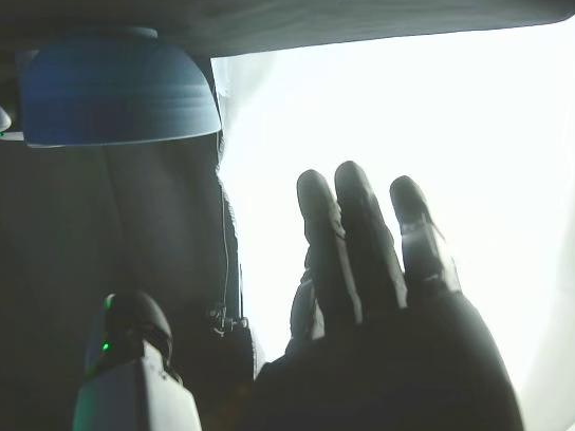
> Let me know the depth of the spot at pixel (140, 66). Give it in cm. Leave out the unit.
20.5
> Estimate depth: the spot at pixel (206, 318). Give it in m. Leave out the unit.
0.625
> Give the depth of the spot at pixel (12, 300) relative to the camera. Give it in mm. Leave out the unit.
538
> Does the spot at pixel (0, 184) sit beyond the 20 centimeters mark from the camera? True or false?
True
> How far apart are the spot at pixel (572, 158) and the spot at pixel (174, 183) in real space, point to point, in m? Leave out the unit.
0.533
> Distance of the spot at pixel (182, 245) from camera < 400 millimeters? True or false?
False
